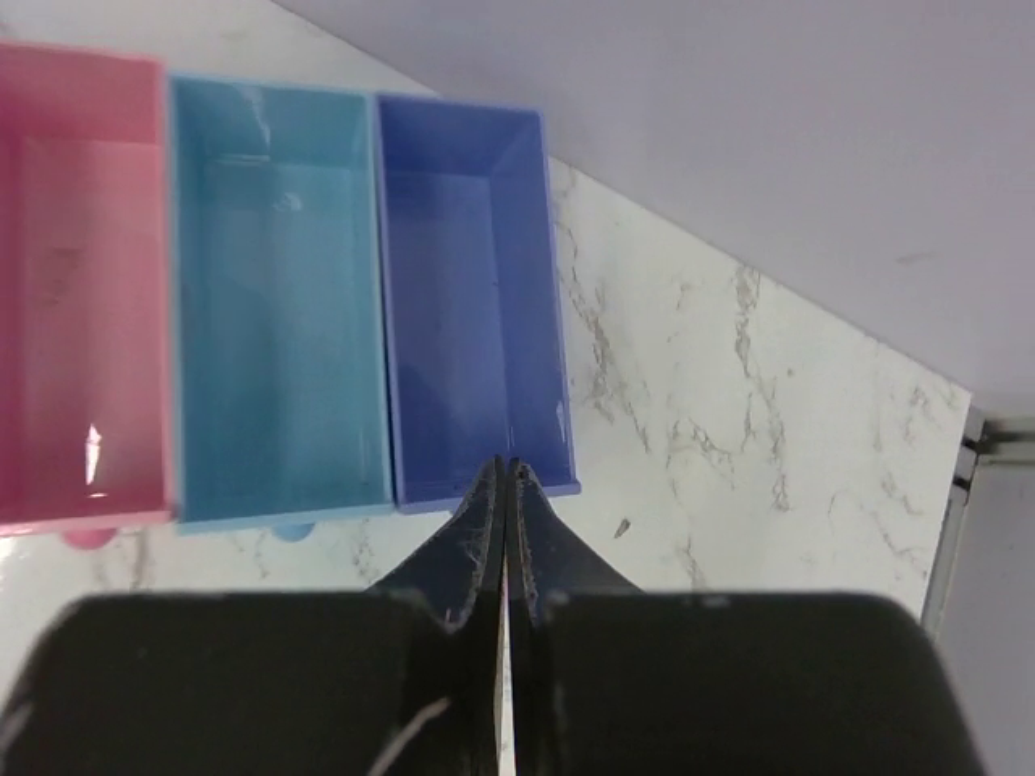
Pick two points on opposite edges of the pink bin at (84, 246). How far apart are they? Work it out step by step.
Physical span: about 19.6 cm
Edges: (85, 52), (85, 545)
Span in pixels = 545 - 52 = 493 px
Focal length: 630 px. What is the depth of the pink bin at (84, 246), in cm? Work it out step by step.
Depth = focal length * physical span / span in pixels = 630 * 19.6 / 493 = 25.0 cm
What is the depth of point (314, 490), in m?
0.297
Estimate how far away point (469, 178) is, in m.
0.336
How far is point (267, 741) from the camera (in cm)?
2.9
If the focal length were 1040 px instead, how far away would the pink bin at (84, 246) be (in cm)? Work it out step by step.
Depth = focal length * physical span / span in pixels = 1040 * 19.6 / 493 = 41.3 cm
